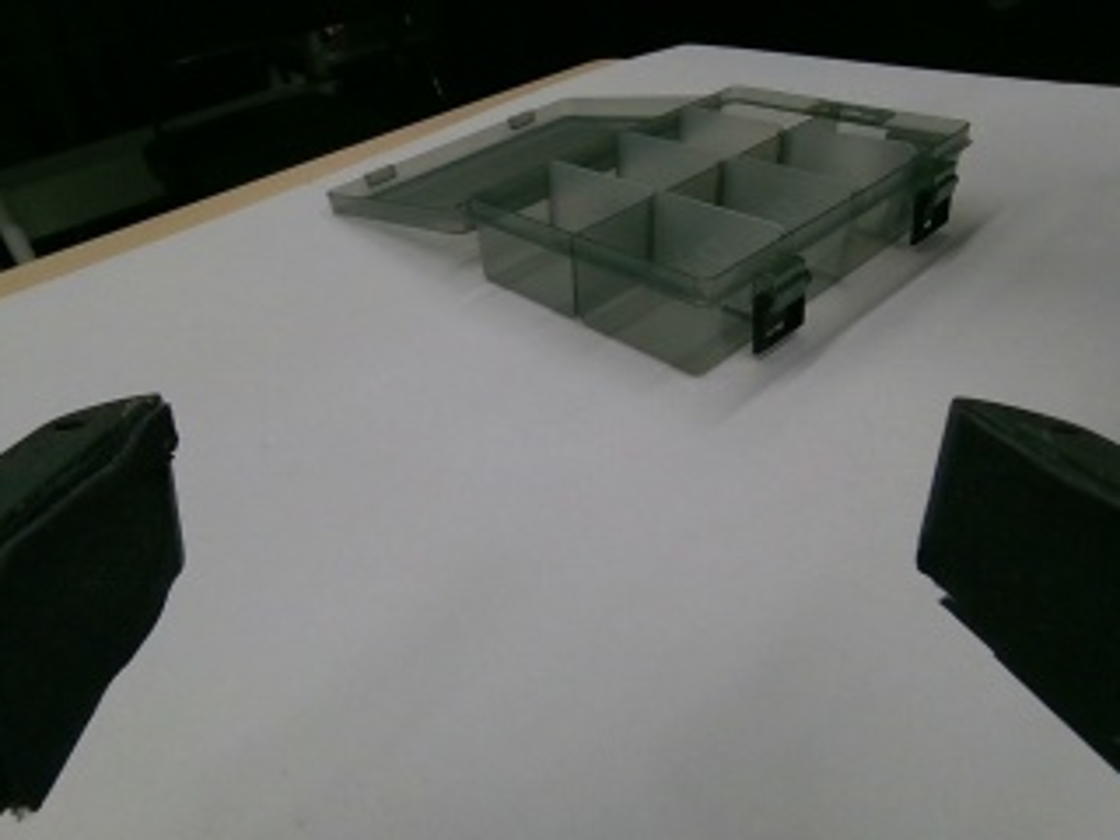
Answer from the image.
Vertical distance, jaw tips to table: 93 mm
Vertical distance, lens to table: 169 mm
